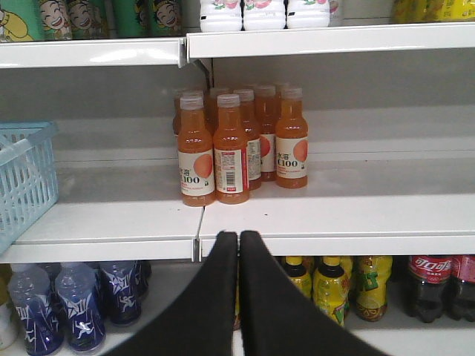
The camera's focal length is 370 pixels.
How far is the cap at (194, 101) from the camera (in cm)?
63.9
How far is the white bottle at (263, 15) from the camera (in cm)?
54.1
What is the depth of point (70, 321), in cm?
71.3
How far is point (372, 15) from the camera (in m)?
0.77
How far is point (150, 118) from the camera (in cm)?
86.6
